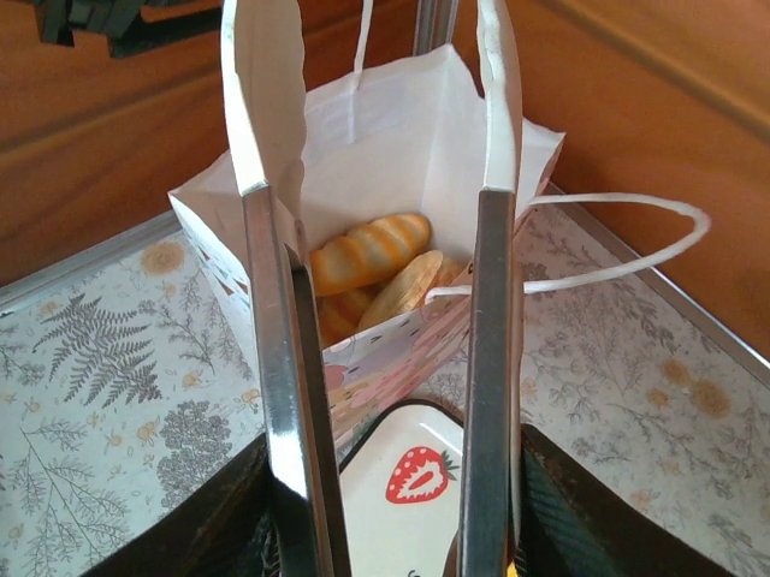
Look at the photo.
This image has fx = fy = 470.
need to line the fingers up with the golden roll at (365, 257), which way, left or right?

left

Along the approach direction, how far is the golden roll at (365, 257) past the fingertips, in m? A rough figure will do. Just the number.

0.27

